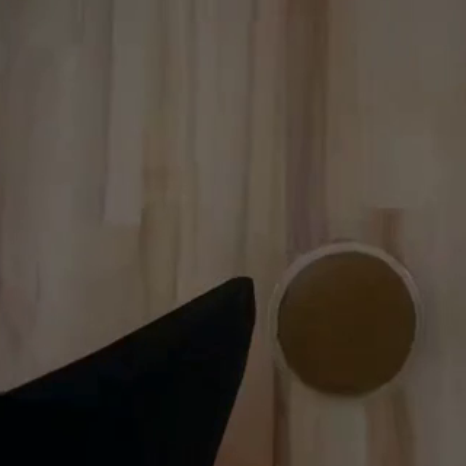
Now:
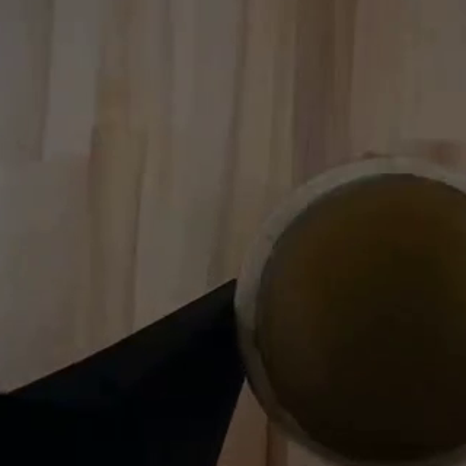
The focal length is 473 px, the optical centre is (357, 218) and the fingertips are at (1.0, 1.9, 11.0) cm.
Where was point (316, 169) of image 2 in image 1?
[303, 231]
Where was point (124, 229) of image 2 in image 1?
[167, 275]
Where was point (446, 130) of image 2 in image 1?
[392, 197]
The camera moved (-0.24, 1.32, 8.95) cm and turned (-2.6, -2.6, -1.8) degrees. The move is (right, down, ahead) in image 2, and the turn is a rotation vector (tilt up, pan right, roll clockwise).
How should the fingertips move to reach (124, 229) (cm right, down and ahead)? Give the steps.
Match in image 1: (167, 275)
Lens distortion: small
Corrected for the turn = (167, 275) rotated by (2.6, 2.6, 1.8) degrees = (191, 247)
Parallax in x = 191 - 124 = 67 px
Pixels from centre = 191 - 357 = -166 px
Depth = (focal length × move right - pixels from centre × move ahead) / parallax = (473 × (-0.24) - (-166) × 8.95) / 67 = (-113.52 - (-1485.7)) / 67 = 1372.18 / 67 = 20.5 cm
Right of the camera = (x - centre x) × depth / focal length = (124 - 357) × 20.5 / 473 = -10.1 cm
Down from the camera = (y - centre y) × depth / focal length = (229 - 218) × 20.5 / 473 = 0.5 cm
Offset = (right, down, depth) - fingertips = (-10.1, 0.5, 20.5) - (1.0, 1.9, 11.0) = (-11.1, -1.4, 9.5) cm
Between the fingers? no
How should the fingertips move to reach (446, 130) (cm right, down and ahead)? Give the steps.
Match in image 1: (392, 197)
Lens distortion: small
Corrected for the turn = (392, 197) rotated by (2.6, 2.6, 1.8) degrees = (415, 177)
Parallax in y = 177 - 130 = 47 px
Pixels from centre = 177 - 218 = -41 px
Depth = (focal length × move down - pixels from centre × move ahead) / parallax = (473 × 1.32 - (-41) × 8.95) / 47 = (624.36 - (-366.95)) / 47 = 991.31 / 47 = 21.1 cm
Right of the camera = (x - centre x) × depth / focal length = (446 - 357) × 21.1 / 473 = 4.0 cm
Down from the camera = (y - centre y) × depth / focal length = (130 - 218) × 21.1 / 473 = -3.9 cm
Offset = (right, down, depth) - fingertips = (4.0, -3.9, 21.1) - (1.0, 1.9, 11.0) = (3.0, -5.8, 10.1) cm
Between the fingers? no
